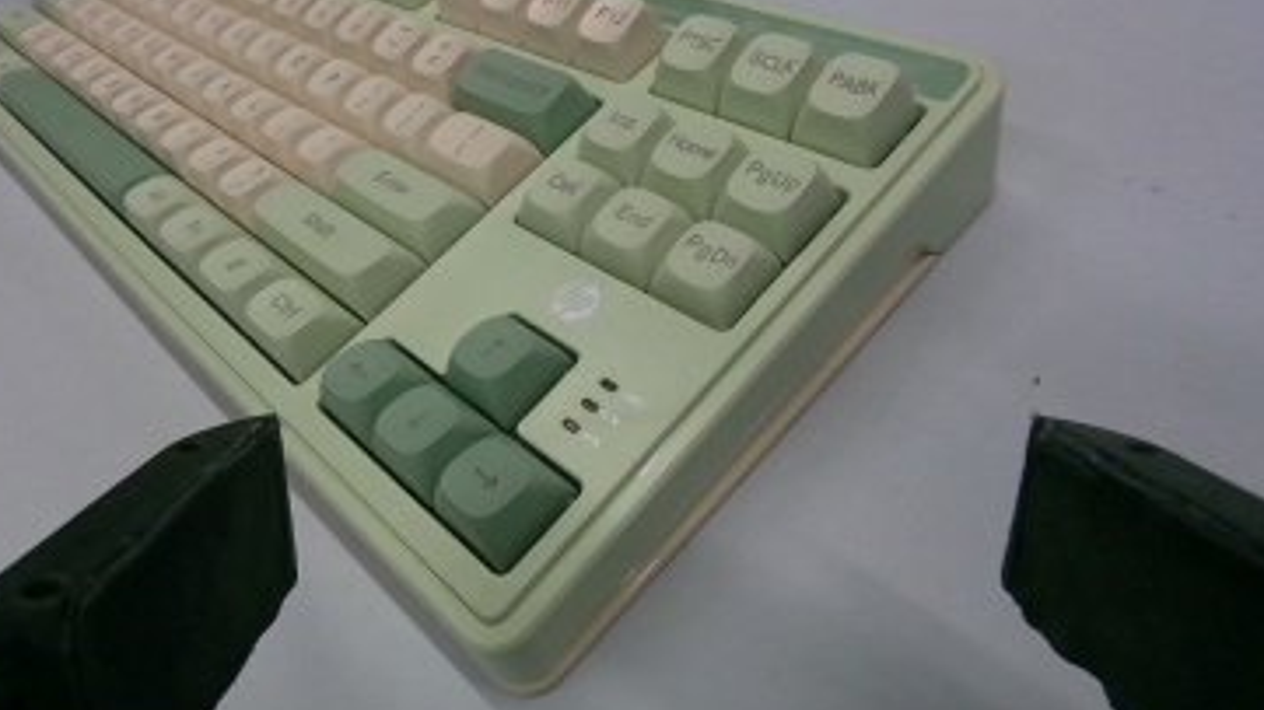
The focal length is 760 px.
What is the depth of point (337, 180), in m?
0.18
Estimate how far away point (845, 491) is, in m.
0.14
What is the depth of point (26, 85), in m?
0.26
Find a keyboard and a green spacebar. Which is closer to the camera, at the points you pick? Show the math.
Keyboard: pixel (512, 218), depth ≈ 16.5 cm
Green spacebar: pixel (89, 145), depth ≈ 22.6 cm
Depths: 16.5 < 22.6
Closer to the camera: keyboard
